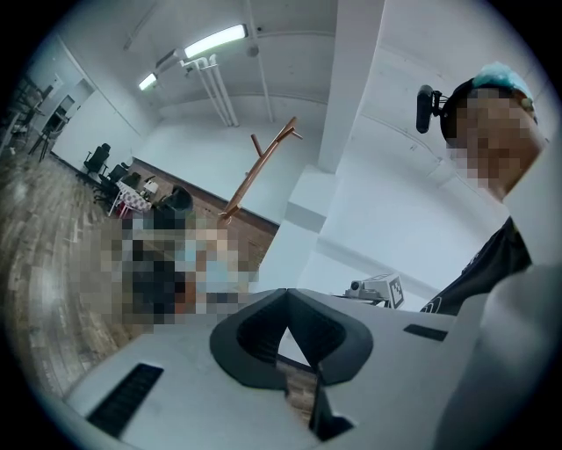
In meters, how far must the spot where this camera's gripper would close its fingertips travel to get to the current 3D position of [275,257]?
1.23

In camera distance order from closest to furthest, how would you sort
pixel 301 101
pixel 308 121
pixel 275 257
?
pixel 275 257 < pixel 301 101 < pixel 308 121

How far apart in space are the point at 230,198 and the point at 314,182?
1077mm

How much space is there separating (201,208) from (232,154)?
976mm

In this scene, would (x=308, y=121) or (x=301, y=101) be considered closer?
(x=301, y=101)

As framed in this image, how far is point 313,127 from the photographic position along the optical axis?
1.88 metres

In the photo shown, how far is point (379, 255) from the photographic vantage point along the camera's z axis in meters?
1.26

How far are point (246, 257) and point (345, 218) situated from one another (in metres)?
1.23

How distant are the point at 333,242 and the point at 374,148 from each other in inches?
65.79

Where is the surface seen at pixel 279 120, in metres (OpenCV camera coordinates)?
(-0.058, -1.842, 2.002)

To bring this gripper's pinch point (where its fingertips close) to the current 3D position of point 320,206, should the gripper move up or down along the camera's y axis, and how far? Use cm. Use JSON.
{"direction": "up", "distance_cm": 22.4}

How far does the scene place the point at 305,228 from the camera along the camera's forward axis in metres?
1.36

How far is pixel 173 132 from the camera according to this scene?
7.929 ft

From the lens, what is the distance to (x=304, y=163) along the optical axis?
1.70m

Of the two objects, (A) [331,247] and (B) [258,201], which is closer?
(A) [331,247]

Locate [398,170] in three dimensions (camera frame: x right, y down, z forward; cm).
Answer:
(172.1, -80.2, 153.2)

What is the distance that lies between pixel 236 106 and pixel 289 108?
1090 millimetres

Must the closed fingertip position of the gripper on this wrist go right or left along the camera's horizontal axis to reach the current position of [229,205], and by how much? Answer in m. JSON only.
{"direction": "left", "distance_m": 0.198}

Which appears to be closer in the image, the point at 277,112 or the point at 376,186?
the point at 376,186

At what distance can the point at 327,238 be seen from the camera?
4.481 feet

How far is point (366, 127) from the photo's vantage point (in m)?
1.45

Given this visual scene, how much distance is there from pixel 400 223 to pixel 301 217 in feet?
4.16

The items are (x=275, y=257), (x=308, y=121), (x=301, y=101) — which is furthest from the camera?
(x=308, y=121)

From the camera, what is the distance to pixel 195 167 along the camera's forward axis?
1.91 meters

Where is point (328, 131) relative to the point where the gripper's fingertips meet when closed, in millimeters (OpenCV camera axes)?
(371, -824, 822)

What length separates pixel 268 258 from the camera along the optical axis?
1.31 metres

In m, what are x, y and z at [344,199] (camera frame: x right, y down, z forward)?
(0.728, -0.291, 1.470)
